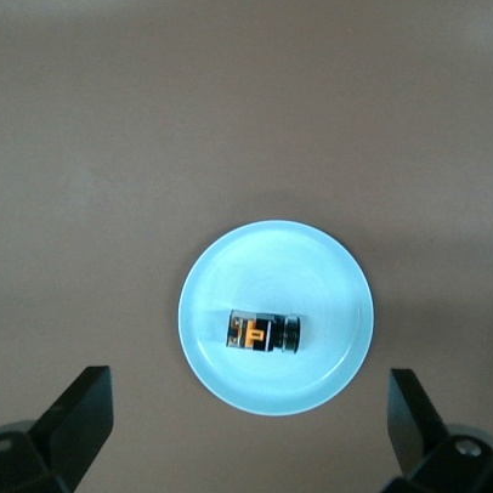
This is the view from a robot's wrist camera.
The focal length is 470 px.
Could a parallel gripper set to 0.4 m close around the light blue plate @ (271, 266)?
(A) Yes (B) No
A

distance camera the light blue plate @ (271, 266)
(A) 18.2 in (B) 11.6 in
A

